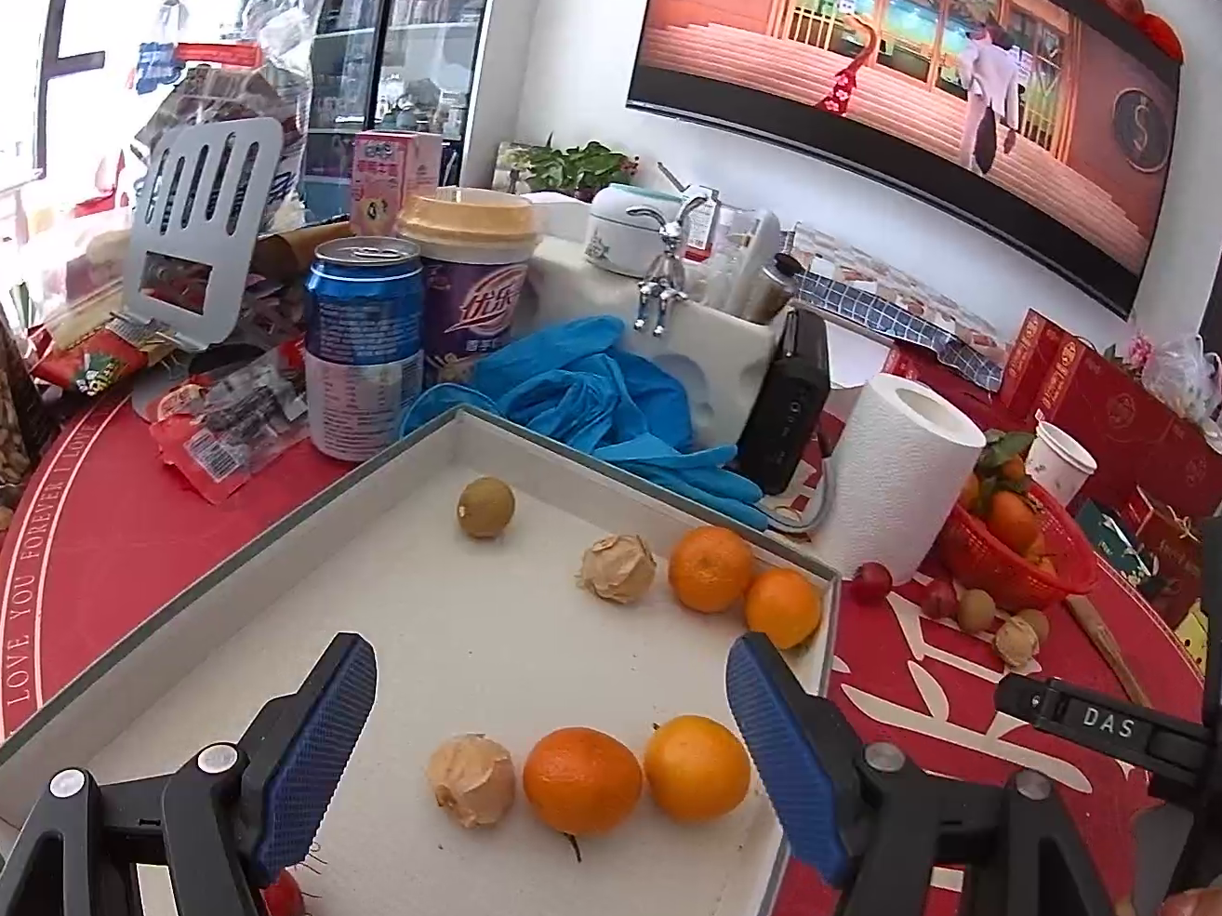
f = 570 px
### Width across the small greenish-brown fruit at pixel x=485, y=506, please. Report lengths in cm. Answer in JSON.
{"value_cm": 2.7}

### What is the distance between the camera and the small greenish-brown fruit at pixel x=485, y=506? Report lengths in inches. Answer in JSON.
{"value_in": 10.1}

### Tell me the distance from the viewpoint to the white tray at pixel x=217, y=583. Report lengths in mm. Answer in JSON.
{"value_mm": 178}

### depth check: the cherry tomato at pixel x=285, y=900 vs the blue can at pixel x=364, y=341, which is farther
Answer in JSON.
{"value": "blue can"}

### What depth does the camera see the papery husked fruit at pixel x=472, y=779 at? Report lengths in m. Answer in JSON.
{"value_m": 0.145}

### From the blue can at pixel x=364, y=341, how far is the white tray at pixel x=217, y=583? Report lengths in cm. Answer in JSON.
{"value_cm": 12.9}

